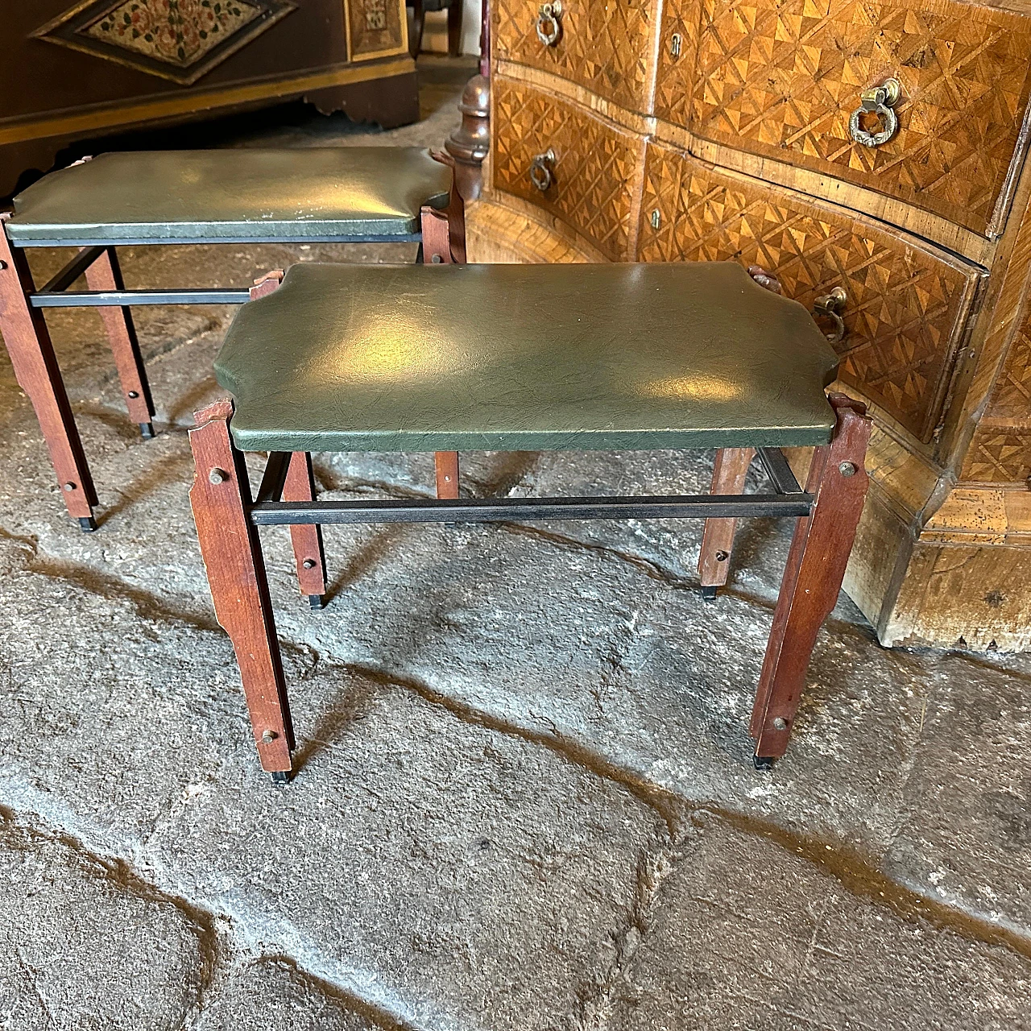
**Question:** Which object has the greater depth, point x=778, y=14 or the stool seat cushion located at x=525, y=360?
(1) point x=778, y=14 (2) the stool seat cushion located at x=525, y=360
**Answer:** 1

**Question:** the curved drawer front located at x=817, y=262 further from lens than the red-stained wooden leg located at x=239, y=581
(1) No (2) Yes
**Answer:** 2

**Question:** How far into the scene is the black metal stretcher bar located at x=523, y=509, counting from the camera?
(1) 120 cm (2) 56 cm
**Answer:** 1

